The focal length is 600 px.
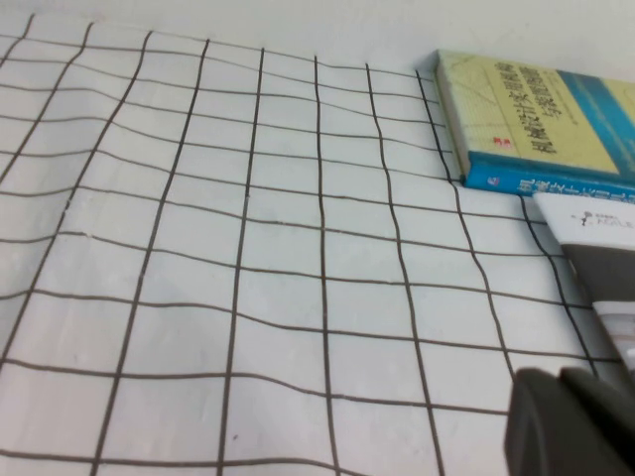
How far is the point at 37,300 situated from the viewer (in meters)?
0.292

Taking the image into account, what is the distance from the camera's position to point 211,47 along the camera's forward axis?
1.742ft

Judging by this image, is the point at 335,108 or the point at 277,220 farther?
the point at 335,108

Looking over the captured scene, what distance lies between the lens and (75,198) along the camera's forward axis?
35.1 centimetres

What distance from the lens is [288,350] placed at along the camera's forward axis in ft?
0.975

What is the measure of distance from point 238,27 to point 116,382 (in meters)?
0.376

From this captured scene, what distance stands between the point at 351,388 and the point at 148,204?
0.543 feet

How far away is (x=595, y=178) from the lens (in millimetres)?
435

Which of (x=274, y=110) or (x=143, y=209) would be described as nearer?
(x=143, y=209)

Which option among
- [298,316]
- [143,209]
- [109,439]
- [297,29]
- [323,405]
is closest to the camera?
[109,439]

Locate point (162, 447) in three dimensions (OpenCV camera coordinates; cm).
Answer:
(-6.3, 8.1, 24.9)

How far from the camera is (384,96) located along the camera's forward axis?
52.2cm

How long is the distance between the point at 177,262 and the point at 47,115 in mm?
168

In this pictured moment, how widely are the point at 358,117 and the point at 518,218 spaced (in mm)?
153

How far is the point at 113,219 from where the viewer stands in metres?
0.343

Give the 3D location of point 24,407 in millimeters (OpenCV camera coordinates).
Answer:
(-120, 65, 251)

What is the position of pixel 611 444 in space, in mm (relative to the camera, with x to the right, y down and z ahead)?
(43, 28, 88)

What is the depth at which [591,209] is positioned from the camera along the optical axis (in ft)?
1.351

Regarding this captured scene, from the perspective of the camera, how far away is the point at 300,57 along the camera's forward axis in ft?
1.801

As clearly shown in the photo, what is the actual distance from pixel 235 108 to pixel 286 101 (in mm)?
45

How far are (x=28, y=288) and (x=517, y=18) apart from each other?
47.1 cm

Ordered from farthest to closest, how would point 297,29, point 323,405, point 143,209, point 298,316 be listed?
point 297,29 → point 143,209 → point 298,316 → point 323,405
